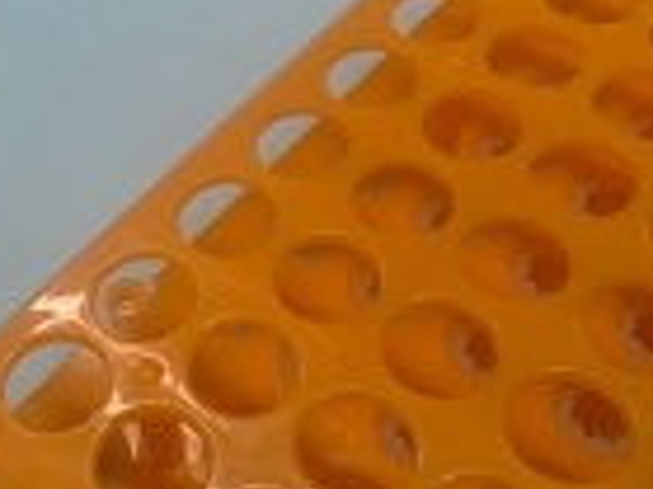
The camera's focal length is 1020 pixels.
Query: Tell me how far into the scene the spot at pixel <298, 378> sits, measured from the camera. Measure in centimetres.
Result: 17.1 cm
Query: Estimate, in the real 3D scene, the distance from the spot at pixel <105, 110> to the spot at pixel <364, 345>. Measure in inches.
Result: 5.2 in
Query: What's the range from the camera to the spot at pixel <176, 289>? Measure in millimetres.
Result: 181 mm
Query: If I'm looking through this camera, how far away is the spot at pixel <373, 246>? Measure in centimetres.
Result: 18.5 cm
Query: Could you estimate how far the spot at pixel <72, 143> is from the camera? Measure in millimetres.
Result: 266 mm
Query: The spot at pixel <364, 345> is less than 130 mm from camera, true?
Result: no
